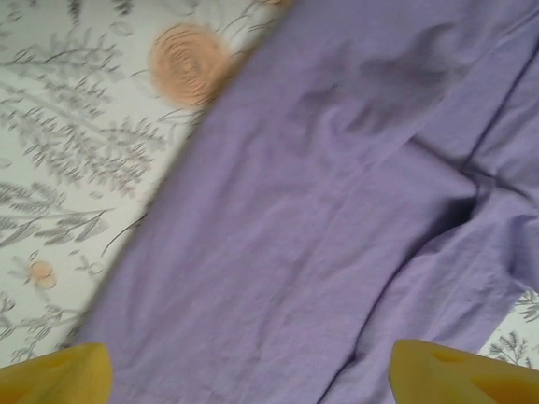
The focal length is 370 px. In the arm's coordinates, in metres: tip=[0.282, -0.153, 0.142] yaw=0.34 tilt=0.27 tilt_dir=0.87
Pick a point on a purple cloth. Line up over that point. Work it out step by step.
Purple cloth: at (345, 210)
Where the gripper would land: (196, 217)
Error right in the picture ≈ 0.093 m
Error up in the picture ≈ -0.003 m
Picture right, in the arm's axes = (cos(yaw), sin(yaw)) = (cos(0.34), sin(0.34)) = (0.943, 0.333)
Picture up, in the arm's axes = (-sin(yaw), cos(yaw)) = (-0.333, 0.943)
Move = error right · picture right + error up · picture up = 0.093 · (0.943, 0.333) + (-0.003) · (-0.333, 0.943) = (0.089, 0.028) m
New position = tip + move = (0.282, -0.153) + (0.089, 0.028) = (0.371, -0.125) m
Length of the move = √(0.089² + 0.028²) = 0.093 m
Already lined up (within 0.02 m)? 0.093 ≥ 0.02, so no
